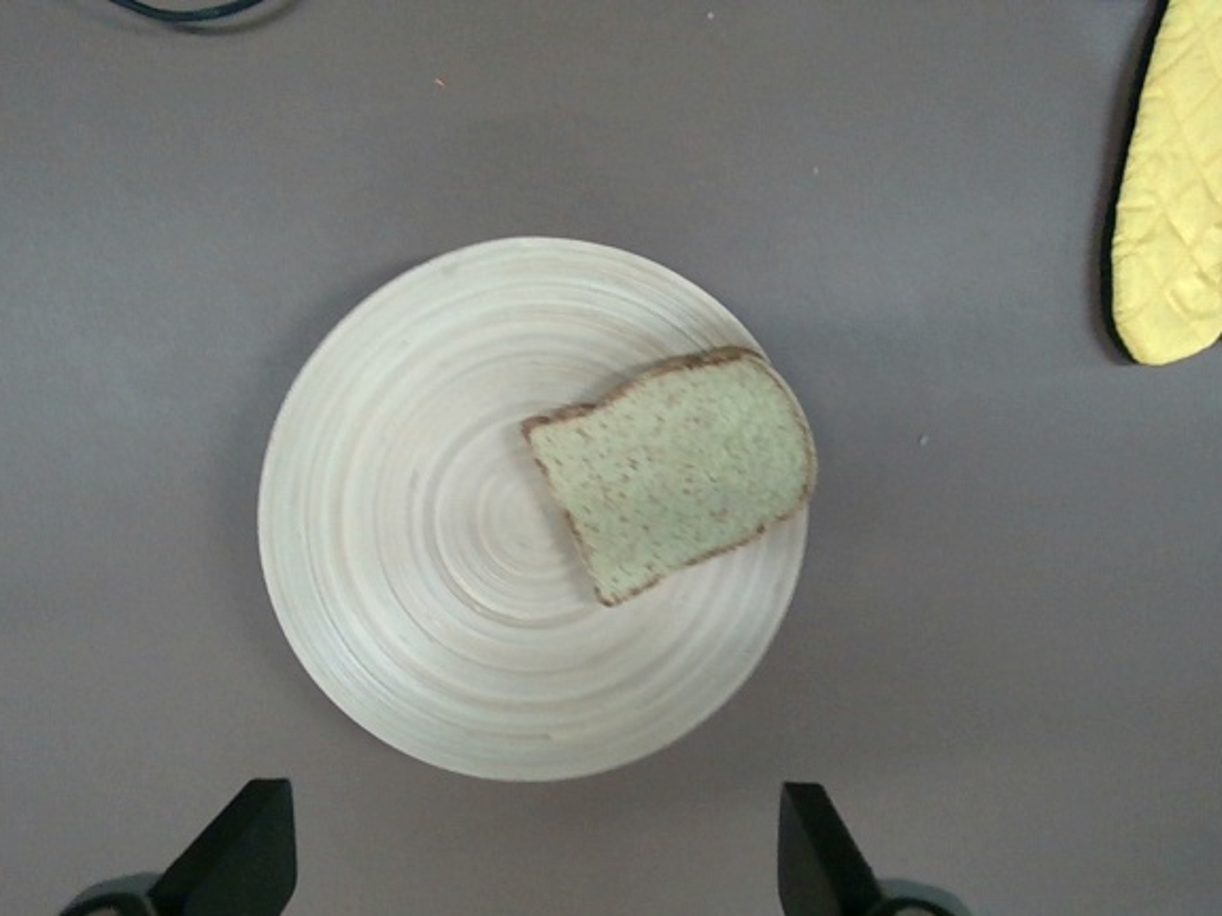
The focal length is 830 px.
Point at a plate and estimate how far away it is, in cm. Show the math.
Location: (423, 568)
Endpoints: (449, 252), (602, 770)
Size in the image = √((602 − 449)² + (770 − 252)²) = 540 px
Physical size ≈ 30.9 cm
Depth = focal length × physical size / size in the image = 830 × 30.9 / 540 = 47.5 cm
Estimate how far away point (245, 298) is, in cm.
43.4
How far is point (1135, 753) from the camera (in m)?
0.614
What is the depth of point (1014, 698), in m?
0.582
